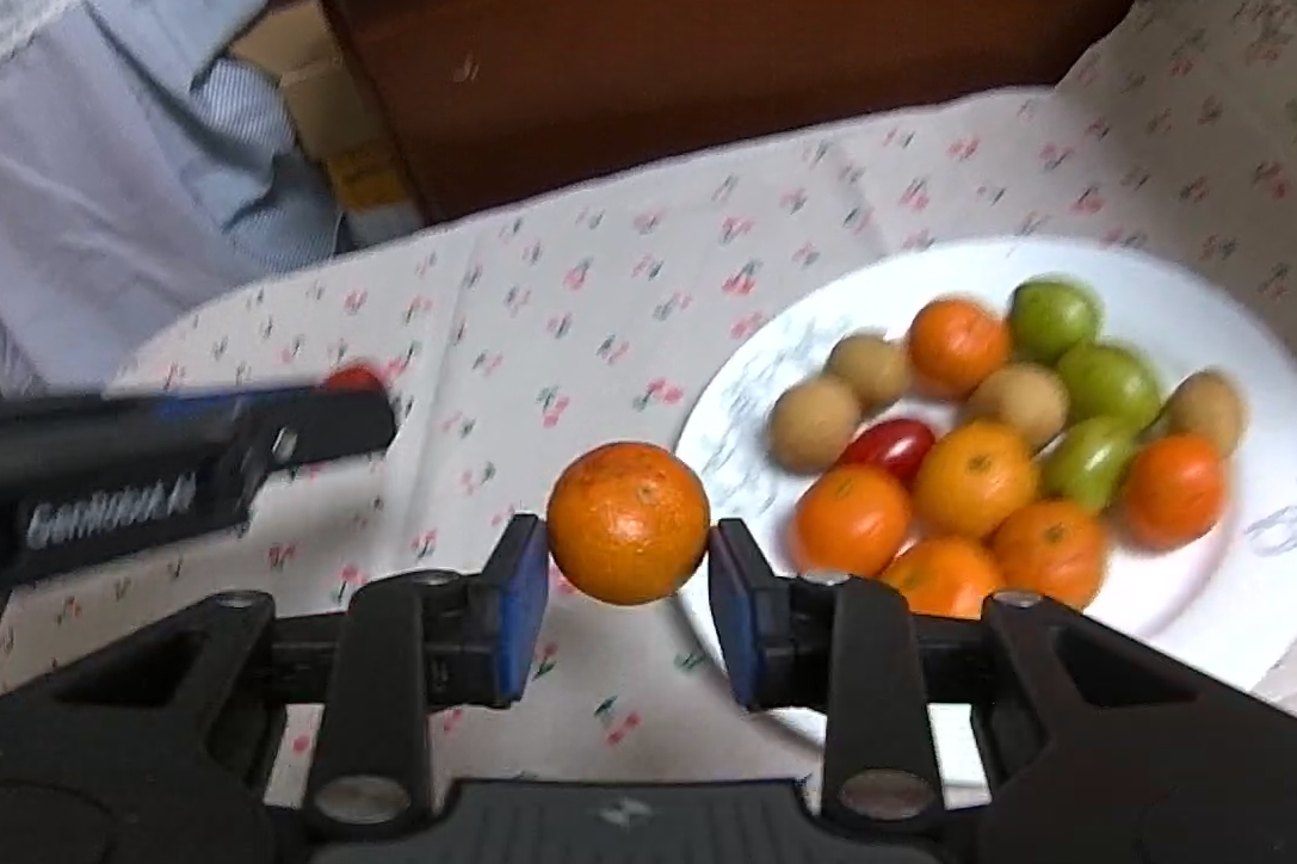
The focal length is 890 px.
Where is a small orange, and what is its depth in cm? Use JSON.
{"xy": [624, 508], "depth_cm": 13.8}
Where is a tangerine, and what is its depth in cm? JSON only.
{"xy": [976, 476], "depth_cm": 22.2}
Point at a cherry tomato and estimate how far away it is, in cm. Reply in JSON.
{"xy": [889, 444], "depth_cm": 25.0}
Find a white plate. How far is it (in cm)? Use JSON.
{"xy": [1228, 600], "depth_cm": 18.4}
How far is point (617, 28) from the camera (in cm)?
43.9
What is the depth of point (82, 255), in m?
0.631
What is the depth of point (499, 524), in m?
0.302
